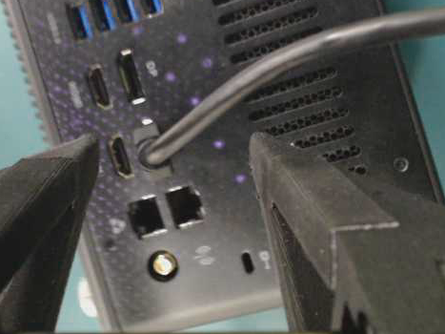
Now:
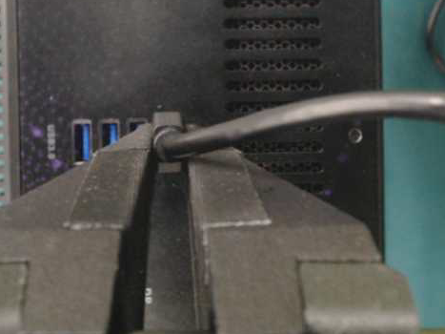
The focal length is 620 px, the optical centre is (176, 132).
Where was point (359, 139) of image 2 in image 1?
out of view
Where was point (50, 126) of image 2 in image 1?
[49, 15]
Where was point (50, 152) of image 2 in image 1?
[55, 36]
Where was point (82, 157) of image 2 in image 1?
[85, 34]
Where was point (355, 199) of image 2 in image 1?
out of view
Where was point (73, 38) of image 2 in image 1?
out of view
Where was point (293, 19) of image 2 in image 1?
out of view
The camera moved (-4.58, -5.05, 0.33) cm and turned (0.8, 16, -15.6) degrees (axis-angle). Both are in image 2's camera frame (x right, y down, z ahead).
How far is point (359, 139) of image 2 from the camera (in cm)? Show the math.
Match in image 1: out of view, so can't triangulate
Estimated depth ≈ 18.4 cm
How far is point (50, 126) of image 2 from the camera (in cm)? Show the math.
Match in image 1: (49, 15)
Lens distortion: small
Without the rotation = (49, 15) rotated by (-0.8, -16, 15.6) degrees = (-104, -44)
Shift in y = -44 − 126 = -170 px
Pixels from centre = -44 − 132 = -176 px
Depth = (focal length × move down − pixels from centre × move ahead) / shift = (620 × (-5.05) − (-176) × 0.33) / (-170) = (-3131 − (-58.08)) / (-170) = -3072.92 / (-170) = 18.1 cm
